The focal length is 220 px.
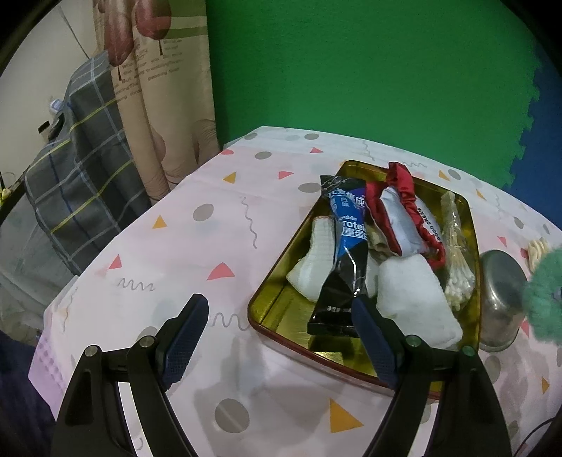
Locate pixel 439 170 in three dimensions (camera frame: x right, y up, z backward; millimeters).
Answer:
(307, 131, -320)

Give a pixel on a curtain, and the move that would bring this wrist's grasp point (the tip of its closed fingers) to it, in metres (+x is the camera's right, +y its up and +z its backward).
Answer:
(157,88), offset (-0.226, 0.312, -0.150)

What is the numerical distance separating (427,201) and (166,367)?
0.313 m

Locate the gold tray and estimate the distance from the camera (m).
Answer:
(281, 313), 0.185 m

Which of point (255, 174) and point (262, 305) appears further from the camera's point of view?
point (255, 174)

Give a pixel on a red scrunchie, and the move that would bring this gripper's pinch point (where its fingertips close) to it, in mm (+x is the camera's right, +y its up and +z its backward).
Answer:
[404,186], offset (121, 85, -51)

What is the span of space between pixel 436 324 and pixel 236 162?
0.387 metres

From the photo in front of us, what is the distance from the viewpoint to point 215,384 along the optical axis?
14.5 cm

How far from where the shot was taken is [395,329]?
0.250 feet

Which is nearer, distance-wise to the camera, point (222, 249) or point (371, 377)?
point (371, 377)

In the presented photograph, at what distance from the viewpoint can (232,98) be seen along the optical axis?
1.655 feet

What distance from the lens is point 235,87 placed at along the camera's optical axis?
473mm

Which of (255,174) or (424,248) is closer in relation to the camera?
(424,248)

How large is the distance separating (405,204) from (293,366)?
0.573 ft

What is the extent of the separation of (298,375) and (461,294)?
0.154 metres

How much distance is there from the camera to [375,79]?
311mm

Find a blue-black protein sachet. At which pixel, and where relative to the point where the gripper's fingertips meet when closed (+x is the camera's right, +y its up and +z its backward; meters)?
(348,246), offset (0.048, 0.029, -0.016)

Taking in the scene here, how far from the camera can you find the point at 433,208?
0.240 meters

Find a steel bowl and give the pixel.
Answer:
(498, 295)

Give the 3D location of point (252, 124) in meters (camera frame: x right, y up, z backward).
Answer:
(-0.077, 0.312, -0.536)

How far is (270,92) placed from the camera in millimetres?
445

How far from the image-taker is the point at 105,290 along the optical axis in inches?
8.31
